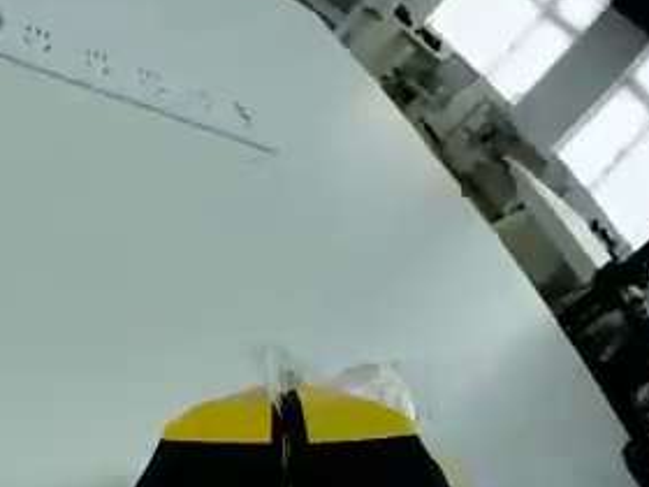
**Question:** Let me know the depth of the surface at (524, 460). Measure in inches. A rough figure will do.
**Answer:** 12 in

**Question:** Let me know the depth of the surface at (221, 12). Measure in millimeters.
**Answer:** 508 mm

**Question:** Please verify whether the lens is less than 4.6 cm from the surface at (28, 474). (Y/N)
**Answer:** N

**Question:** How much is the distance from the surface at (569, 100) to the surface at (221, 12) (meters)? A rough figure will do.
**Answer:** 4.82 m

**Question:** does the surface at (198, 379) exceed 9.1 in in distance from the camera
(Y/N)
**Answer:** N

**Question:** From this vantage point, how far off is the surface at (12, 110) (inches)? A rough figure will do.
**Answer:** 7 in

